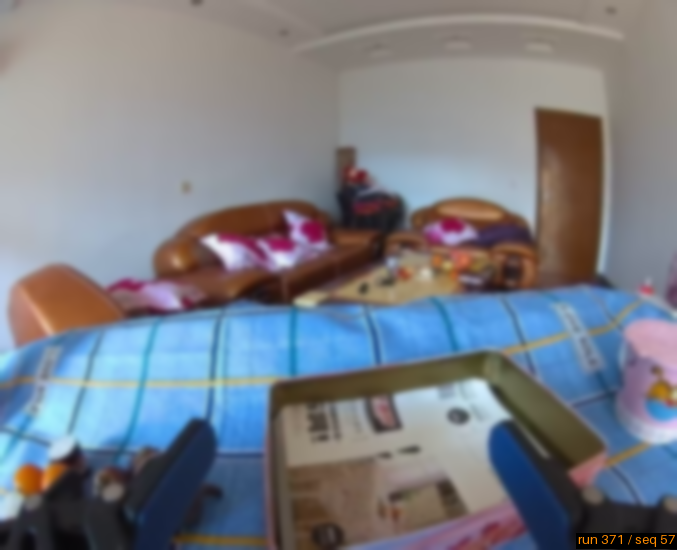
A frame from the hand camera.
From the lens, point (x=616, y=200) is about 285 cm away.
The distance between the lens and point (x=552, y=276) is 351 cm.
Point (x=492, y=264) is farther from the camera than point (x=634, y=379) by 197 cm.
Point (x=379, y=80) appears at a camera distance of 402 cm.
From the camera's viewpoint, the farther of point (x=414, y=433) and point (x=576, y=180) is point (x=576, y=180).
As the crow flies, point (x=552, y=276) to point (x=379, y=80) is 342 cm.
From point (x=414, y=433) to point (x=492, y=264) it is 219 cm.
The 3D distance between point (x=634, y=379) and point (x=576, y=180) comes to 426 cm.
